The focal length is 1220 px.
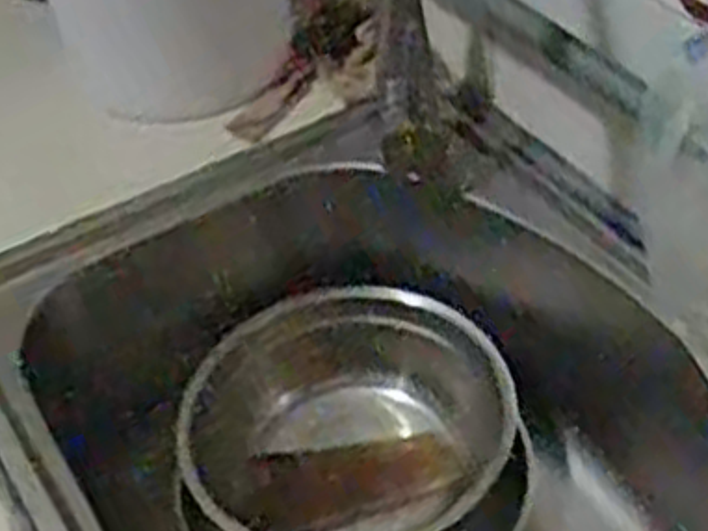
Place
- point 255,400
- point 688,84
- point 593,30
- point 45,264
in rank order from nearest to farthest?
point 688,84 < point 593,30 < point 45,264 < point 255,400

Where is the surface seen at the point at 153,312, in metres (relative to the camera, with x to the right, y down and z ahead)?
(-0.144, 0.034, 0.892)

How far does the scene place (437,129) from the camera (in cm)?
87.9

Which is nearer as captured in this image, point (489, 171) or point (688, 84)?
point (688, 84)

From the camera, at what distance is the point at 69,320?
865mm

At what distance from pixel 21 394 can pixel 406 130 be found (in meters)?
0.327

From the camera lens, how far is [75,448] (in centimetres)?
89.7

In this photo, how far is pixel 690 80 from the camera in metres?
0.630

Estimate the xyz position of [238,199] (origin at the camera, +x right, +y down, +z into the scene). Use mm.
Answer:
(-83, -48, 892)

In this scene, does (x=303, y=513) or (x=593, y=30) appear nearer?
(x=593, y=30)

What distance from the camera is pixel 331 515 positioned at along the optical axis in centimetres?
89.5

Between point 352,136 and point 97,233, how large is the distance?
0.629ft

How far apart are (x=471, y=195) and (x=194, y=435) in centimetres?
27.3

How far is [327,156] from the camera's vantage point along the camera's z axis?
898 millimetres

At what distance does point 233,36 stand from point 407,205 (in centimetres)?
28.1

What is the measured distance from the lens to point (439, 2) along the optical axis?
85.0cm

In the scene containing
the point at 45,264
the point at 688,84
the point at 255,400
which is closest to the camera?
the point at 688,84

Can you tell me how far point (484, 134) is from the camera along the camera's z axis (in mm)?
889

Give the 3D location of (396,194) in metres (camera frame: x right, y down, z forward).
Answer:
(0.032, -0.053, 0.899)

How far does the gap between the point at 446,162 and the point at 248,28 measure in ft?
0.929

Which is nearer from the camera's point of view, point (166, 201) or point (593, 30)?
point (593, 30)

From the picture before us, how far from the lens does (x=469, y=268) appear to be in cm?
92.6
